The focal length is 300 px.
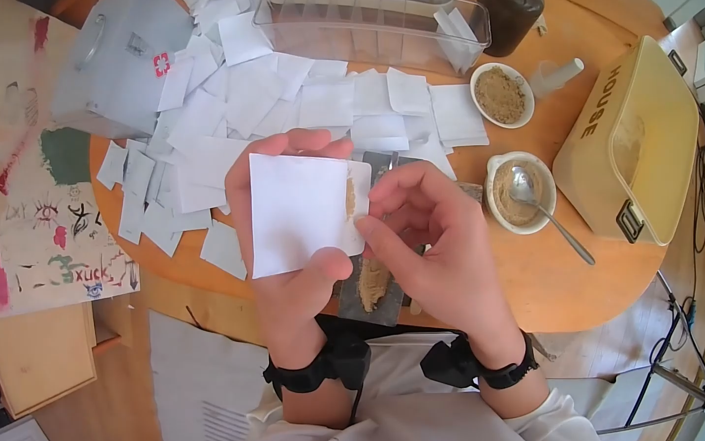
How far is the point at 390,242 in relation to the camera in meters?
0.190

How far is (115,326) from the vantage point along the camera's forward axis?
108.8 centimetres

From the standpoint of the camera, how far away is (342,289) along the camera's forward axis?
0.284 metres

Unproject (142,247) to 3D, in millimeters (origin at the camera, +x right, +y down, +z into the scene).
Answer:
(-333, 41, 397)

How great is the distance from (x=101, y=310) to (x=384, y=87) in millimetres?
1649

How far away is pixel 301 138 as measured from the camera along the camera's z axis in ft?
0.557

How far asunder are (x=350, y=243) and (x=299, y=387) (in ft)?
0.504

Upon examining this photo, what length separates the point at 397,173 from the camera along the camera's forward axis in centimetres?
19.0

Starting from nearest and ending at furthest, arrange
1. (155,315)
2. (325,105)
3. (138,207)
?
(325,105), (138,207), (155,315)

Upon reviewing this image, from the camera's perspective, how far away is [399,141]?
0.343 metres

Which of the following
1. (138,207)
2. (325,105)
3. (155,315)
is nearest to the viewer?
(325,105)

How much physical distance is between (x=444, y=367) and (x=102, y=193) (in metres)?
0.585

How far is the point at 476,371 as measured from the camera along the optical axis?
0.751ft

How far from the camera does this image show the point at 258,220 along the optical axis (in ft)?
0.486

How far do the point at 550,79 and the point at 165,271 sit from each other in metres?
0.598

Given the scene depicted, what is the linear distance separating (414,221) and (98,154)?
560mm

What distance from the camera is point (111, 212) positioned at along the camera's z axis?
1.337 feet

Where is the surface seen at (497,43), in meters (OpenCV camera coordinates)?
(0.205, -0.245, 0.334)

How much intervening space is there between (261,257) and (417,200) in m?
0.115

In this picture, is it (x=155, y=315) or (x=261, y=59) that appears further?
(x=155, y=315)

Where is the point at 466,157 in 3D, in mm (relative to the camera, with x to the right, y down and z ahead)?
(148, -82, 367)
